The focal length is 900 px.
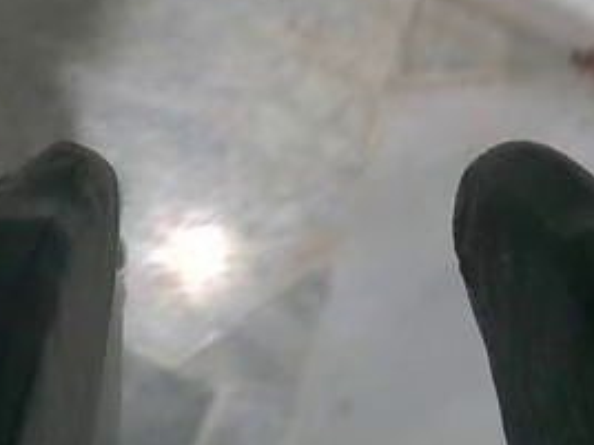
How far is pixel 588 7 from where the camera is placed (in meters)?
0.591

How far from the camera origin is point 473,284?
101mm

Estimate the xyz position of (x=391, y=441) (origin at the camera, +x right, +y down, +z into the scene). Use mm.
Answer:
(64, 151, 657)

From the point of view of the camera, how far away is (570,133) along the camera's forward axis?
64.4 cm

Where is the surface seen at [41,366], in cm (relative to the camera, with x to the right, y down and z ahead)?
(-1.8, 1.0, 6.4)

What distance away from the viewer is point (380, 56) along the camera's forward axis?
61.5 centimetres

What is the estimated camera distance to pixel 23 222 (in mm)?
75

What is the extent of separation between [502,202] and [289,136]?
1.725 feet

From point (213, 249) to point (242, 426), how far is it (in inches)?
4.88

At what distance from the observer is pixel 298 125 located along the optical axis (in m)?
0.614

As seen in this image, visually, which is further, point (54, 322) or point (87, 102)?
point (87, 102)

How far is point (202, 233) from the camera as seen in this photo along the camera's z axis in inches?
24.18

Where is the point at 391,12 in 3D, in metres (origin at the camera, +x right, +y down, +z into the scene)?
(0.064, -0.144, 0.610)

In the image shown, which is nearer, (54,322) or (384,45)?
(54,322)

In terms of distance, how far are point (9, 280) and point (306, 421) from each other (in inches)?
23.26

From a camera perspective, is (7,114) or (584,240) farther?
(7,114)

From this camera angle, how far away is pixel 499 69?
0.627 m

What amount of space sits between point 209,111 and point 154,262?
0.109 m

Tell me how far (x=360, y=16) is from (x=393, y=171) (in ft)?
0.356

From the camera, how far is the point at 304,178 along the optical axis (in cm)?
62.0

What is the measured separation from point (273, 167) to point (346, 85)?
7.5cm
